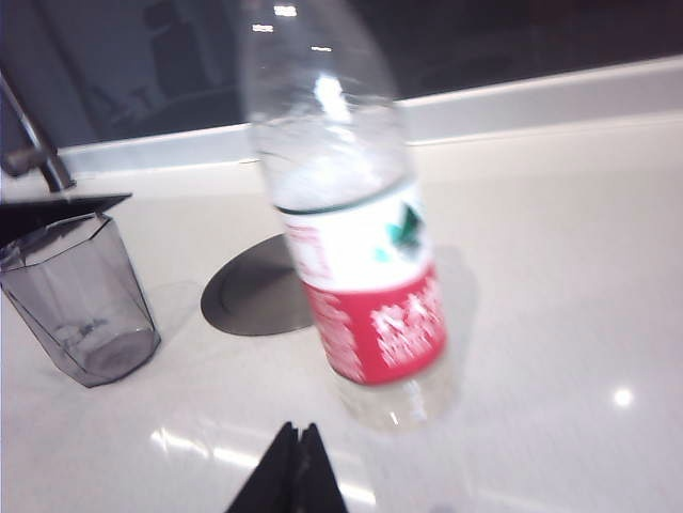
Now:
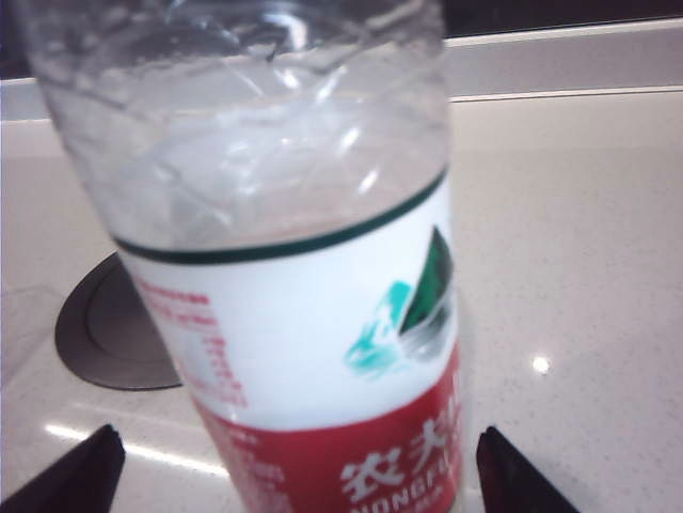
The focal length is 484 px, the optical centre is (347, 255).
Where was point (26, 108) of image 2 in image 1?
[155, 159]
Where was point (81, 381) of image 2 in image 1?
[222, 332]
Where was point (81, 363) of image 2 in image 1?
[221, 322]
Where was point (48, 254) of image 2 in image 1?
[188, 261]
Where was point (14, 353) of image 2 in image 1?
[176, 319]
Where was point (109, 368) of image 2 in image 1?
[239, 324]
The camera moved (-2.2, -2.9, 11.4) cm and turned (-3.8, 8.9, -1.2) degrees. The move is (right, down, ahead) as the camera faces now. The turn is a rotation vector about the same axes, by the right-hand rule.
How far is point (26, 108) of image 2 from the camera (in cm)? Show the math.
Match in image 1: (155, 159)
Lens distortion: small
Corrected for the turn = (155, 159) rotated by (3.8, -8.9, 1.2) degrees = (60, 111)
Disparity in x = 60 - 26 = 34 px
Pixels from centre = 60 - 347 = -287 px
Depth = (focal length * move right - pixels from centre * move ahead) / disparity = (484 * (-2.2) - (-287) * 11.4) / 34 = (-1064.8 - (-3271.8)) / 34 = 2207 / 34 = 64.9 cm
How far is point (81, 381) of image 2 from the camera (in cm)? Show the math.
Match in image 1: (222, 332)
Lens distortion: small
Corrected for the turn = (222, 332) rotated by (3.8, -8.9, 1.2) degrees = (138, 299)
Disparity in y = 299 - 381 = -82 px
Pixels from centre = 299 - 255 = 44 px
Depth = (focal length * move down - pixels from centre * move ahead) / disparity = (484 * (-2.9) - 44 * 11.4) / (-82) = (-1403.6 - 501.6) / (-82) = -1905.2 / (-82) = 23.2 cm
